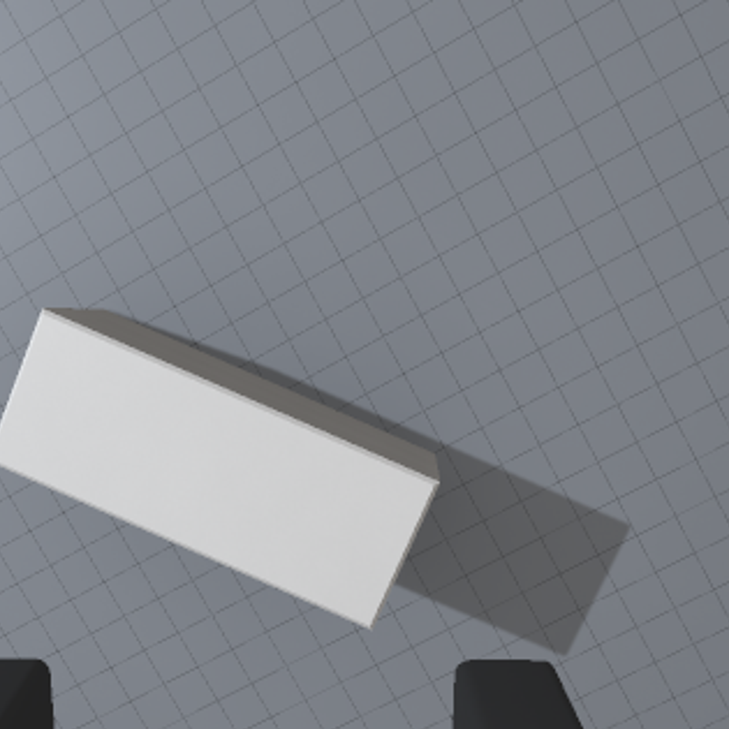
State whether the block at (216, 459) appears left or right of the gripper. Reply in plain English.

In this image, the block at (216, 459) sits on the gripper's left.

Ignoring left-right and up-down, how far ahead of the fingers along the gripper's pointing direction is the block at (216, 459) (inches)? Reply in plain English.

Depth-wise, along the approach, the block at (216, 459) lies in front of the fingers by 2.3 in.

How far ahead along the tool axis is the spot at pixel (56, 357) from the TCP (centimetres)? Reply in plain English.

The axial distance from the jaws to the spot at pixel (56, 357) is 6.3 cm.

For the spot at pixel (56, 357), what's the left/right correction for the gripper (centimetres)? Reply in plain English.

The left/right displacement of the spot at pixel (56, 357) relative to the tool tip is 4.1 cm left.

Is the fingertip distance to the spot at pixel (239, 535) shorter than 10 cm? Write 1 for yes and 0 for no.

1

